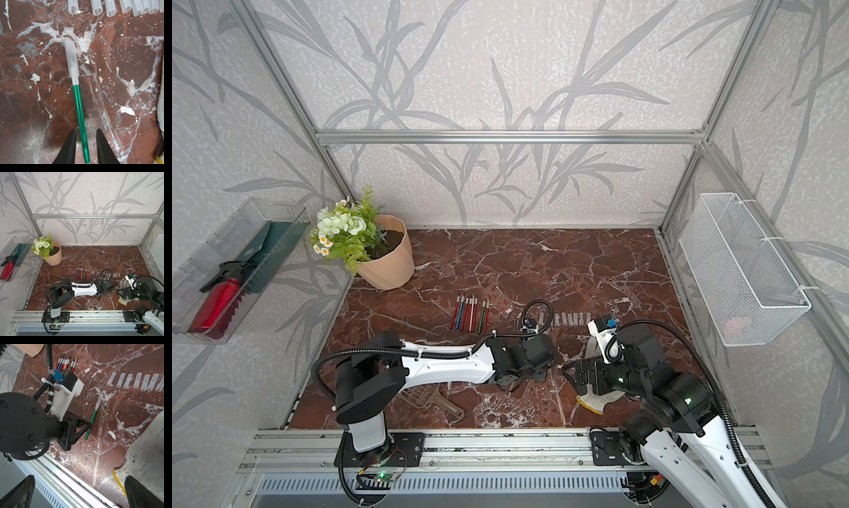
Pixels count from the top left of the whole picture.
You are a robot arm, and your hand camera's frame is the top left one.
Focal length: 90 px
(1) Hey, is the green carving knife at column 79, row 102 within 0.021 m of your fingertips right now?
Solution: No.
